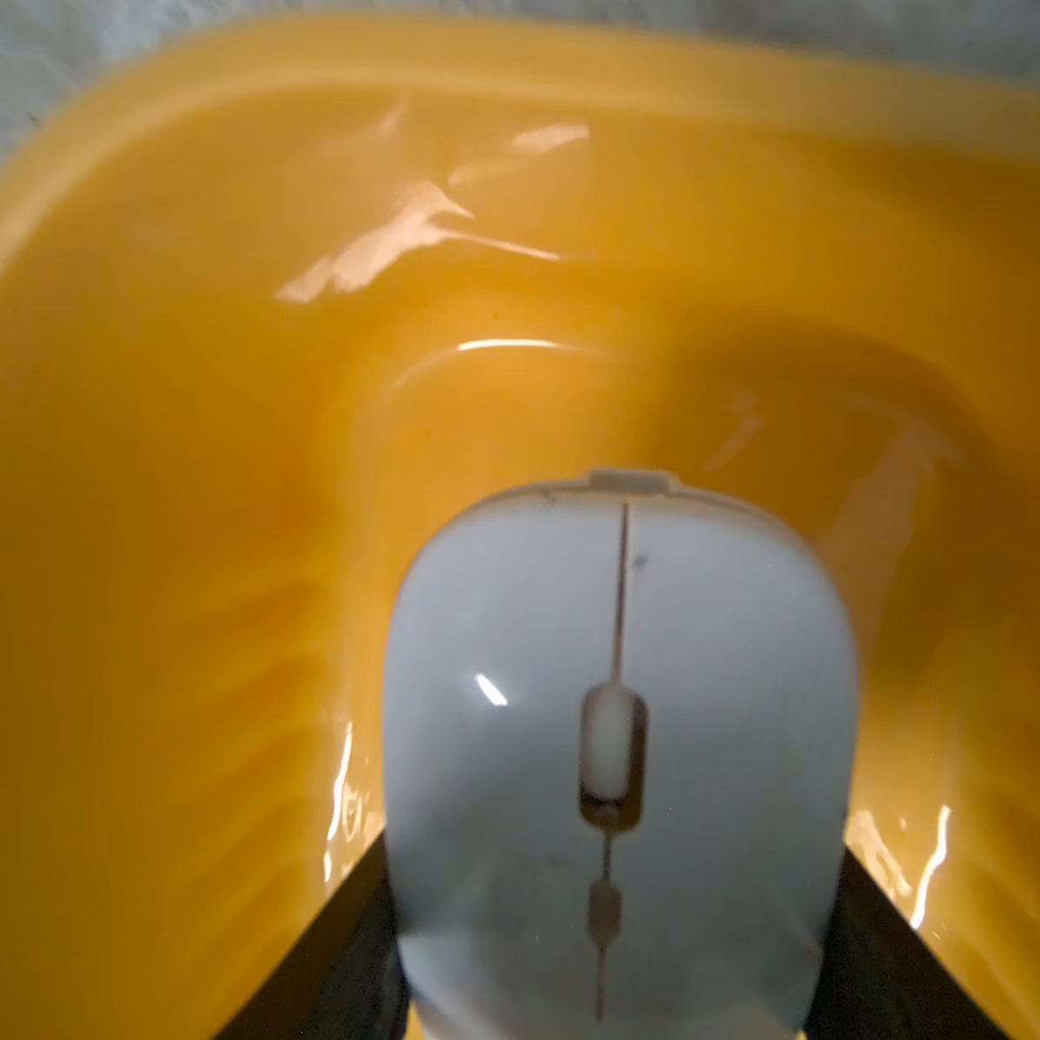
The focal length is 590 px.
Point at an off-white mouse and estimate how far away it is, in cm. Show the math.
Pixel: (626, 673)
Edge pixels: (384, 756), (852, 756)
Size in pixels = 852 - 384 = 468 px
Real size: about 5.7 cm
Depth = focal length * real size / size in pixels = 590 * 5.7 / 468 = 7.2 cm
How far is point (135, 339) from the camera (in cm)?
6.7
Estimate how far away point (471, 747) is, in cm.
7.0
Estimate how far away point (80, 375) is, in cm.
6.5
